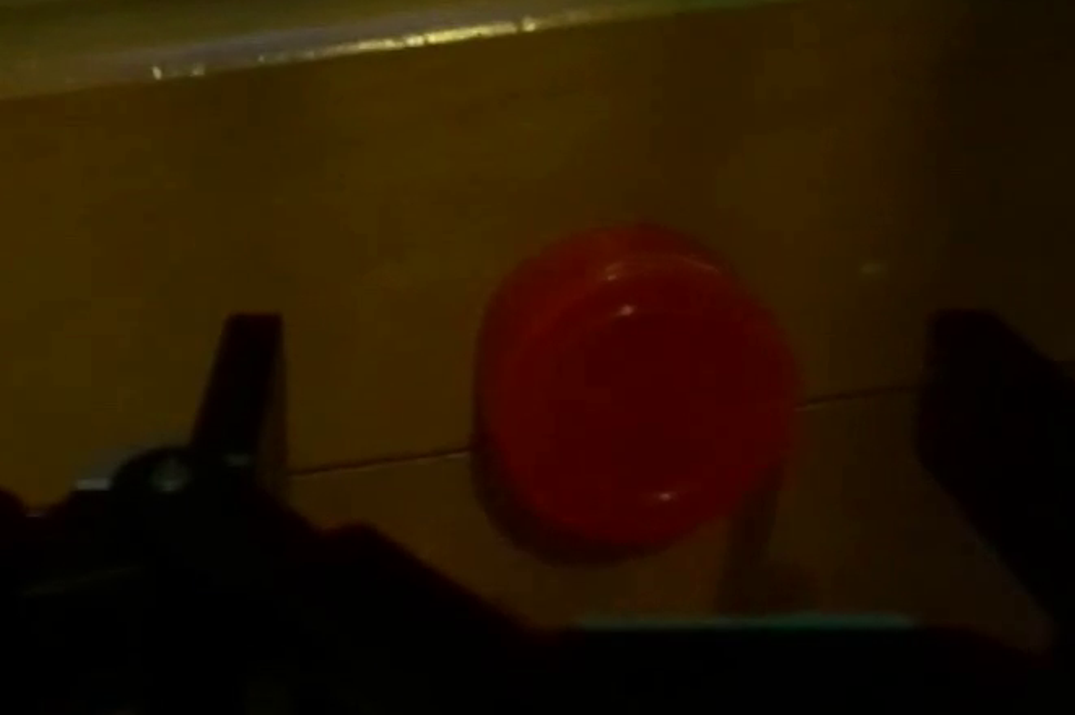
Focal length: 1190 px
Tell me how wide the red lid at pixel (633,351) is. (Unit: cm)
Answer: approximately 5 centimetres
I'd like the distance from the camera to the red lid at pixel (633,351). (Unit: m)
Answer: approximately 0.20 metres
